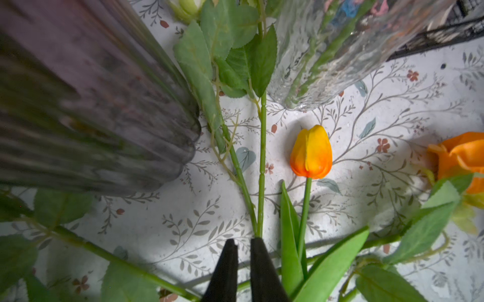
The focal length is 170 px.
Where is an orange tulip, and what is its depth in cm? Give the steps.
Position in the image: (311, 155)
Opposite edges: (309, 177), (314, 126)
Apparent size = √((314 - 309)² + (177 - 126)²) = 51 px
Physical size ≈ 4.1 cm
Depth = focal length × physical size / apparent size = 170 × 4.1 / 51 = 13.7 cm
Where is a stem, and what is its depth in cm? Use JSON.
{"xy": [308, 179], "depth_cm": 14.8}
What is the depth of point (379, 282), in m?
0.12
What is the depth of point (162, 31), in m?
0.17
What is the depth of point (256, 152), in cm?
16.2
